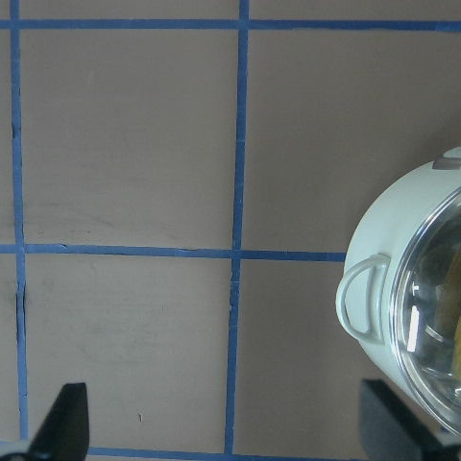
**Question:** Is the lid @ [439, 319] sitting left or right of the fingertips?
**Answer:** right

**Question:** Does the TCP fall short of the lid @ [439, 319] after 60 cm along its heading?
**Answer:** nope

